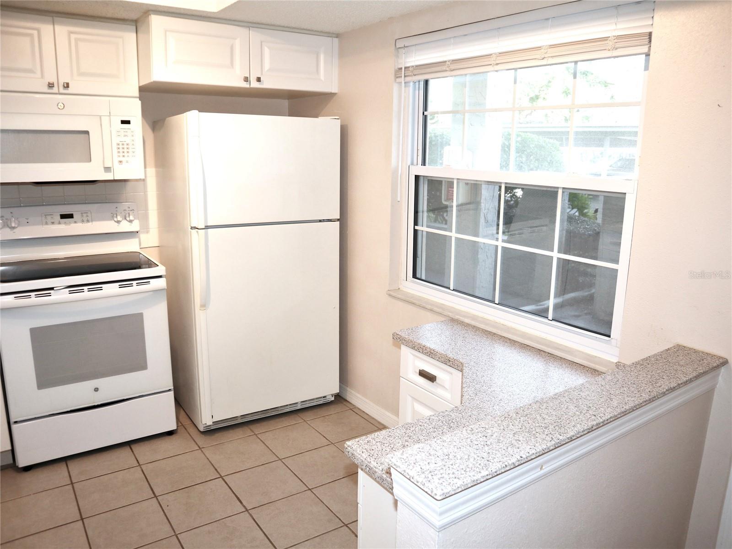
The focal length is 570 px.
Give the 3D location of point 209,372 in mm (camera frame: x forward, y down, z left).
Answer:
(2939, 501, 804)

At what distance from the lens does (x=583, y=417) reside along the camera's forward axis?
1370 millimetres

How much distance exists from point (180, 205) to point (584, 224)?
6.23 feet

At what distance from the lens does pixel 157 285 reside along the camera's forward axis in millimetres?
2822

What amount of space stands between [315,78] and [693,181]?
2064mm

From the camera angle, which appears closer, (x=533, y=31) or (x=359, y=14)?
(x=533, y=31)

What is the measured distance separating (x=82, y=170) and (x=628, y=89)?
243cm

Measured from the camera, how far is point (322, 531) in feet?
7.62

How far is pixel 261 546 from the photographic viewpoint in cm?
224

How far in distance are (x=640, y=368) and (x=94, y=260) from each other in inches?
103

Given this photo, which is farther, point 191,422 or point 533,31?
point 191,422

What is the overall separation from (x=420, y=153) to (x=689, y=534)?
1929 millimetres

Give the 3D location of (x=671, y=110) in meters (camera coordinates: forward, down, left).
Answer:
(1.73, -0.49, -0.92)

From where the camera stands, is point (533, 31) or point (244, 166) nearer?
point (533, 31)

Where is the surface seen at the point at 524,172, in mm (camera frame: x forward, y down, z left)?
(2314, -411, -640)

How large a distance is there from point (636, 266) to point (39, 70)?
2688mm

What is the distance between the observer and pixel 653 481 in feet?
5.54

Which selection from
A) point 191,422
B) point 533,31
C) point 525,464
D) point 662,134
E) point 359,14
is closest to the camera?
point 525,464

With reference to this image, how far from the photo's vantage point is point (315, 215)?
307cm

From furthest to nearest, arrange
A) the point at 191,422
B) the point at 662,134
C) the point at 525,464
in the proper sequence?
the point at 191,422
the point at 662,134
the point at 525,464

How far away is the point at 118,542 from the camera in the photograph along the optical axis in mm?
2236

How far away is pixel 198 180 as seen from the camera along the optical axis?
8.85ft

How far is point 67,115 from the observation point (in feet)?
8.91
